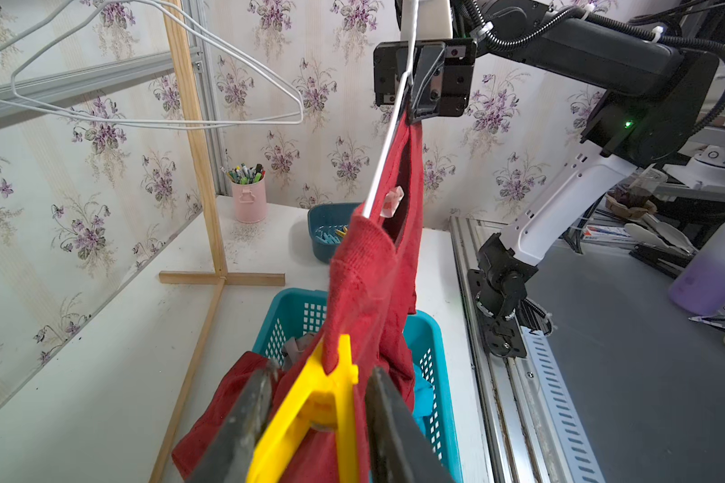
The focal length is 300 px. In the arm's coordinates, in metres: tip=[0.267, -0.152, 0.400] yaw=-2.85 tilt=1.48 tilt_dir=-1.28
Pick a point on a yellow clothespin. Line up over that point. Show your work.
Yellow clothespin: at (317, 401)
Going straight down, the gripper lands at: (320, 382)
Gap right in the picture ≈ -0.001 m
Gap up in the picture ≈ -0.007 m
Picture right, in the arm's axes = (cos(yaw), sin(yaw)) = (cos(-2.85), sin(-2.85)) = (-0.958, -0.287)
Picture up, in the arm's axes = (-sin(yaw), cos(yaw)) = (0.287, -0.958)
Move = gap right × picture right + gap up × picture up = -0.001 × (-0.958, -0.287) + (-0.007) × (0.287, -0.958) = (-0.001, 0.007) m
New position = tip + move = (0.267, -0.152) + (-0.001, 0.007) = (0.266, -0.145) m
Distance to move = √((-0.001)² + 0.007²) = 0.007 m
Lined up to begin with (within 0.02 m)? 0.007 < 0.02, so yes
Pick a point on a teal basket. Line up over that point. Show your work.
Teal basket: at (296, 314)
Going straight down, the gripper lands at: (320, 382)
Gap right in the picture ≈ -0.047 m
Gap up in the picture ≈ 0.294 m
Picture right, in the arm's axes = (cos(yaw), sin(yaw)) = (cos(-2.85), sin(-2.85)) = (-0.958, -0.287)
Picture up, in the arm's axes = (-sin(yaw), cos(yaw)) = (0.287, -0.958)
Move = gap right × picture right + gap up × picture up = -0.047 × (-0.958, -0.287) + 0.294 × (0.287, -0.958) = (0.129, -0.268) m
New position = tip + move = (0.267, -0.152) + (0.129, -0.268) = (0.396, -0.420) m
Distance to move = √(0.129² + (-0.268)²) = 0.297 m
Lined up to begin with (within 0.02 m)? 0.297 ≥ 0.02, so no
